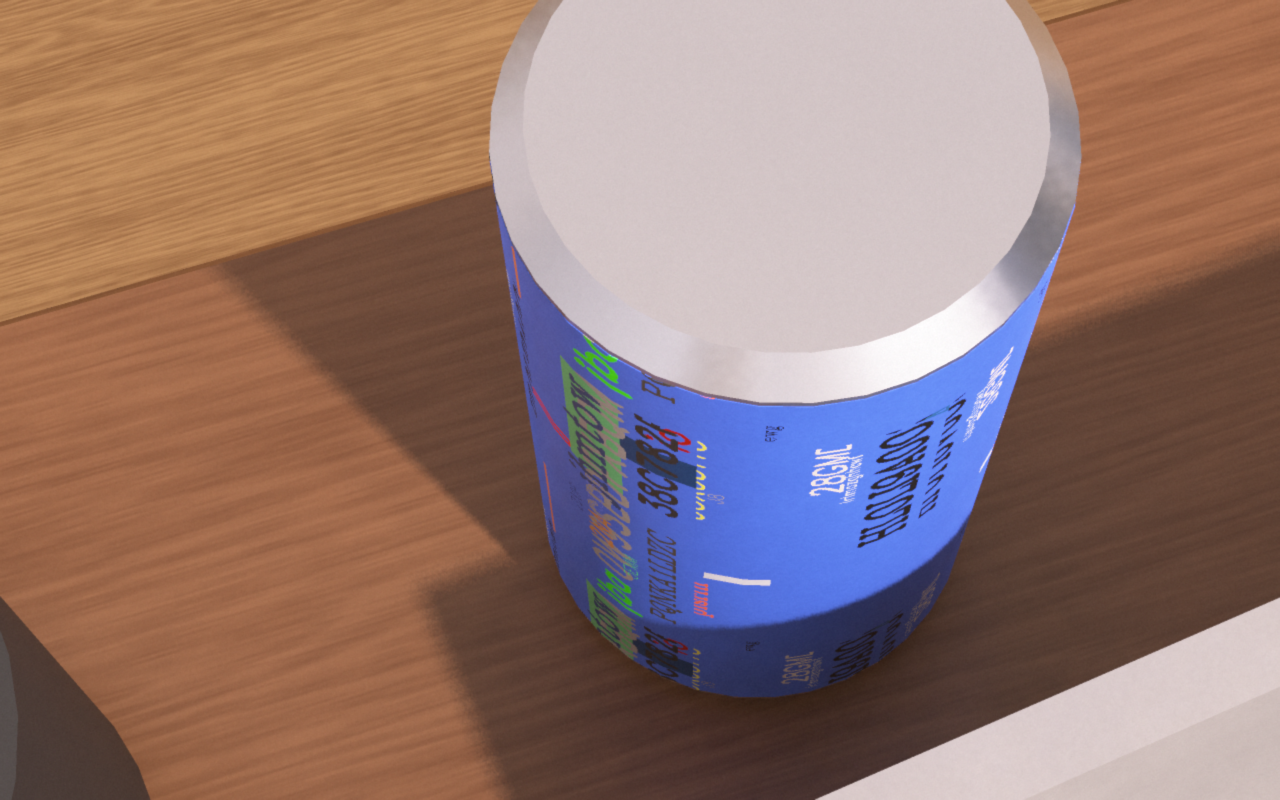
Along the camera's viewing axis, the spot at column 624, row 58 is 252 mm out.
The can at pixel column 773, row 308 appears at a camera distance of 239 mm.
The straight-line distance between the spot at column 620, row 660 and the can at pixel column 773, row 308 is 124 mm.
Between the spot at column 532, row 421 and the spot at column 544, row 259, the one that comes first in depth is the spot at column 544, row 259.
